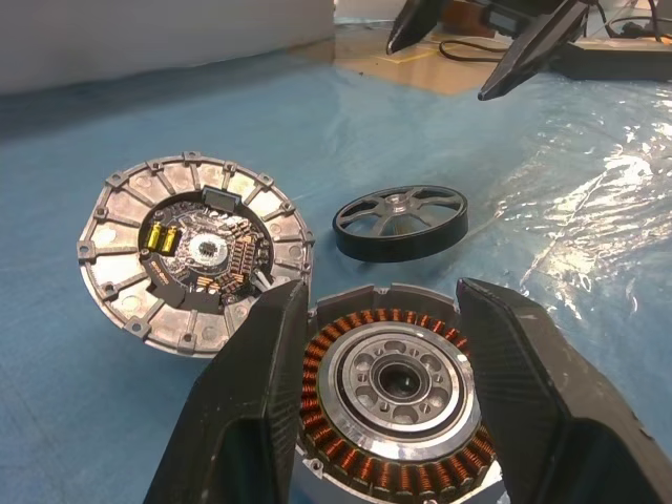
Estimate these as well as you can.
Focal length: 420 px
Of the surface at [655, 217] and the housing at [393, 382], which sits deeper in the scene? The surface at [655, 217].
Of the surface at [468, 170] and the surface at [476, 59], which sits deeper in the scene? The surface at [476, 59].
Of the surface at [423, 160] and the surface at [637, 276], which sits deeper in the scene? The surface at [423, 160].
